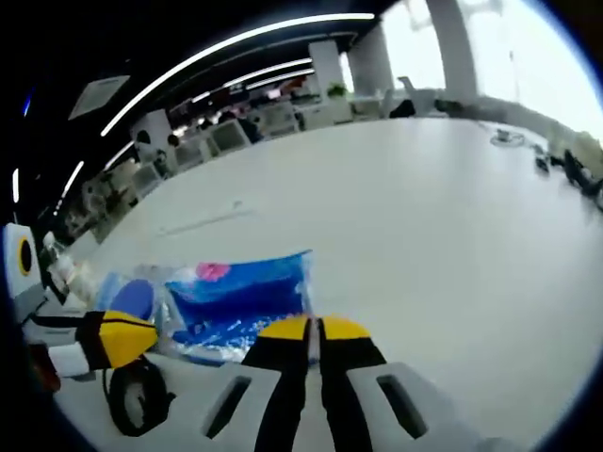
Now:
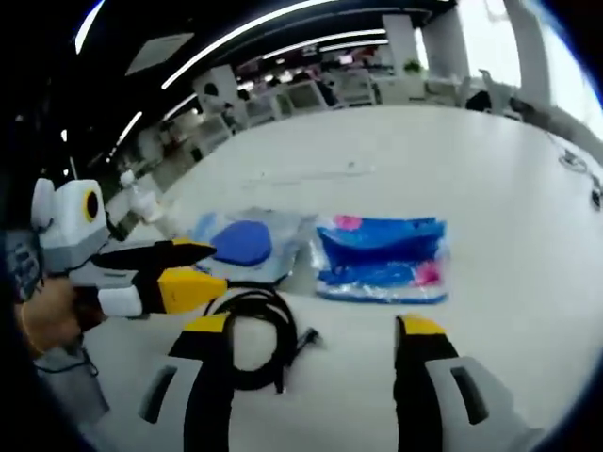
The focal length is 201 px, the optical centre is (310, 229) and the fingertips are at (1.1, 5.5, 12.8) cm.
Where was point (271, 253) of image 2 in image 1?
[152, 313]
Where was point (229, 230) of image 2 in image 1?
[125, 290]
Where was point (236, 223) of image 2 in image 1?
[130, 283]
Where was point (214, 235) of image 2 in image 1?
[114, 296]
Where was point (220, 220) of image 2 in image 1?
[119, 281]
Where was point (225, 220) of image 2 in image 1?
[123, 280]
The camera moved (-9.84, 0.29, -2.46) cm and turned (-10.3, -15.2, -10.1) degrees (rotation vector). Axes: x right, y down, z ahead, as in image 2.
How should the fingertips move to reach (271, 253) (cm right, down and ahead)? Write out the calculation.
Same point in image 1: (152, 313)
Lens distortion: too large to triangulate
Estimated depth ≈ 23.9 cm
Right of the camera = (x - centre x) · depth / focal length = (271 - 310) · 23.9 / 201 = -4.6 cm
Down from the camera = (y - centre y) · depth / focal length = (253 - 229) · 23.9 / 201 = 2.9 cm
Offset = (right, down, depth) - fingertips = (-4.6, 2.9, 23.9) - (1.1, 5.5, 12.8) = (-5.7, -2.6, 11.1) cm
Between the fingers? no
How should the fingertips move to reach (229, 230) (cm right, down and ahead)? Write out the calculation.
Same point in image 1: (125, 290)
Lens distortion: too large to triangulate
Estimated depth ≈ 28.9 cm
Right of the camera ≈ -12.4 cm
Down from the camera ≈ 0.1 cm
Offset = (right, down, depth) - fingertips = (-12.4, 0.1, 28.9) - (1.1, 5.5, 12.8) = (-13.5, -5.4, 16.1) cm
Between the fingers? no
